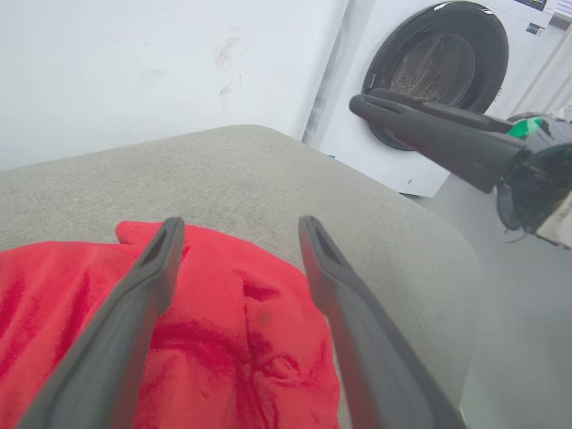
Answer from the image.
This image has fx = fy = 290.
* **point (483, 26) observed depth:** 774 mm
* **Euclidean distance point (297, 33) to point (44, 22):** 572 mm
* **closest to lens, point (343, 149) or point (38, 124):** point (38, 124)
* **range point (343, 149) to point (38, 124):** 799 mm
